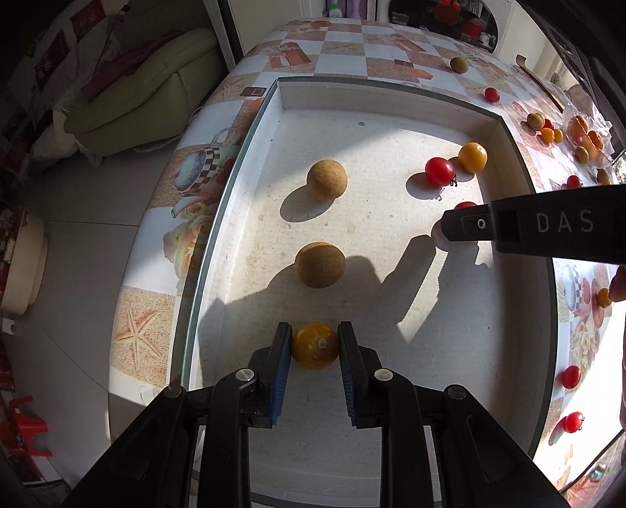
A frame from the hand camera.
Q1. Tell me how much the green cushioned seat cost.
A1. The photo can't show what the seat cost.

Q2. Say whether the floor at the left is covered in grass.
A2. No, the floor there is smooth and tiled.

Q3. Quick sanity check: the spot at x=333, y=457 more than 22 centimeters out from the camera? Answer yes or no.
A3. no

Q4. The orange tomato at pixel x=315, y=346 — depth? A rough figure will do.
A4. about 11 centimeters

Q5. What depth does the camera see the spot at x=446, y=158 at? A rough figure will do.
A5. about 16 centimeters

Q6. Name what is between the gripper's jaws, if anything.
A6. A small yellow-orange tomato

